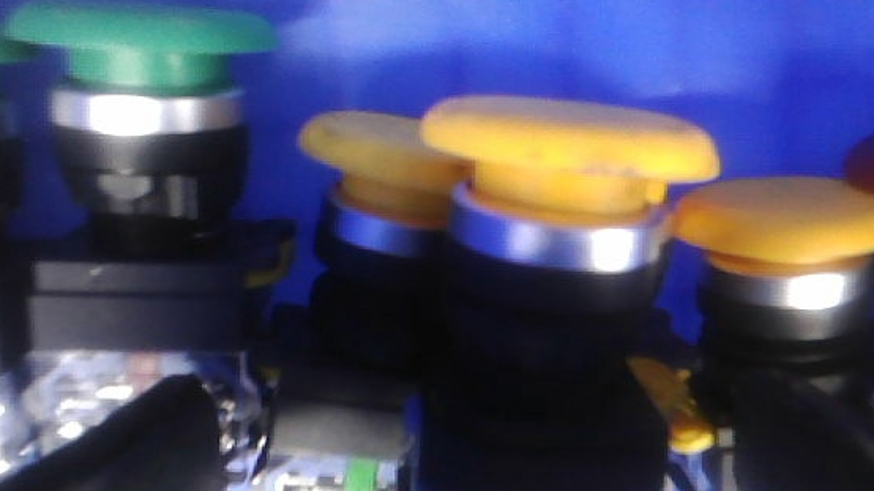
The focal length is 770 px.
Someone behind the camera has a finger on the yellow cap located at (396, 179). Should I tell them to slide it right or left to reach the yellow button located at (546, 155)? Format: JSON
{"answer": "right"}
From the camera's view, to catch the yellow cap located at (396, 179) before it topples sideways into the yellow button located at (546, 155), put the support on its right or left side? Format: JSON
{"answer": "right"}
